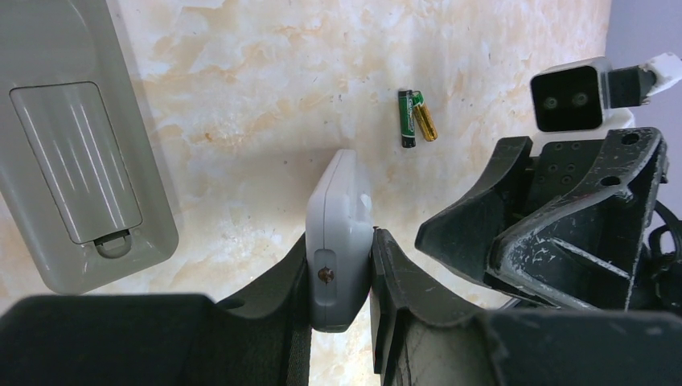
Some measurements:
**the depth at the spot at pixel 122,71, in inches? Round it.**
Approximately 5 inches.

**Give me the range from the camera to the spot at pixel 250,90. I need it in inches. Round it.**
Approximately 7 inches.

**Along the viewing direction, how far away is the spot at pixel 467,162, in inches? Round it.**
Approximately 13 inches.

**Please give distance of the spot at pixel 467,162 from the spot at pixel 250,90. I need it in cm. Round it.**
Approximately 23 centimetres.

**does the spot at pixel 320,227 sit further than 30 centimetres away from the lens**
No.

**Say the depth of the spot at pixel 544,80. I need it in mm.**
Approximately 231 millimetres.

